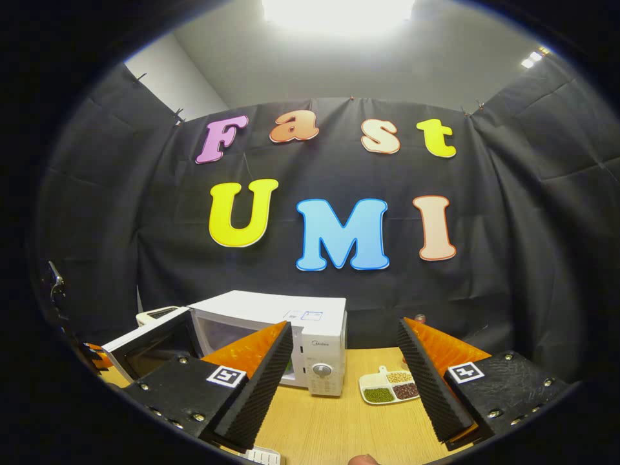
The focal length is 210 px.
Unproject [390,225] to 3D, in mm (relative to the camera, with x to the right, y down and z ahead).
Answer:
(304, -33, 744)

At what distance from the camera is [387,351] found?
57.9cm

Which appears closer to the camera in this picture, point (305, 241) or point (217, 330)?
point (217, 330)

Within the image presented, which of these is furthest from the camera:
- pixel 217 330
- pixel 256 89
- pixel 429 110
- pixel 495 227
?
pixel 256 89

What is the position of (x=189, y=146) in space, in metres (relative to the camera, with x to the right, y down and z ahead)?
(-0.707, -0.544, 0.951)

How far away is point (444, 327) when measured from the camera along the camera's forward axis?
0.61 meters

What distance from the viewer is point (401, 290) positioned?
0.69m

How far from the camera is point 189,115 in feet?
4.95

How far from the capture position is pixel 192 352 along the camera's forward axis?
39.2 cm

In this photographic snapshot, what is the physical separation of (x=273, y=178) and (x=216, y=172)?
0.30 metres

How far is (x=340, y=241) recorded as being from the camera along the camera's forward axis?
75.8 cm

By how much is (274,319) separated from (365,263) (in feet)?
1.40

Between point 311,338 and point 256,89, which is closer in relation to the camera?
point 311,338

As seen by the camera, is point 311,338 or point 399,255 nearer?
point 311,338

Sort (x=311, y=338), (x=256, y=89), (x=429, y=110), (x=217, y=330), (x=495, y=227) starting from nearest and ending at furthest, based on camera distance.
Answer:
(x=311, y=338)
(x=217, y=330)
(x=495, y=227)
(x=429, y=110)
(x=256, y=89)

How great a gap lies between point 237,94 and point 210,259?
2327mm

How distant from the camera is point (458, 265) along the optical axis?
0.66m

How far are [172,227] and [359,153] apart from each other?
95.0cm

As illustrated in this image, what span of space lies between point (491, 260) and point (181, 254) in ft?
4.42

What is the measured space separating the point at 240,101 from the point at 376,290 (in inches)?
107.69

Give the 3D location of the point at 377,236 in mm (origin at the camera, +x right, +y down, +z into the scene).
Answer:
(251, 17, 743)

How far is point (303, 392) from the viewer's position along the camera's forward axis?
378mm

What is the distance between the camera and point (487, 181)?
2.132 feet
